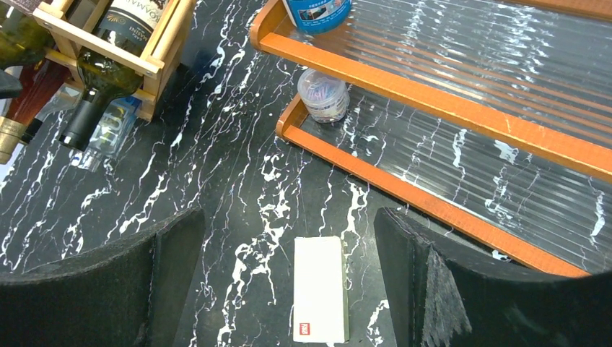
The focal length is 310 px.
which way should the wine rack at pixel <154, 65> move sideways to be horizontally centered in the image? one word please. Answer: right
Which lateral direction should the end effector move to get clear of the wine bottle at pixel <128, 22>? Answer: right
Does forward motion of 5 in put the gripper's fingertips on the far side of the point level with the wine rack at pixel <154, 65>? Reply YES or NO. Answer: NO
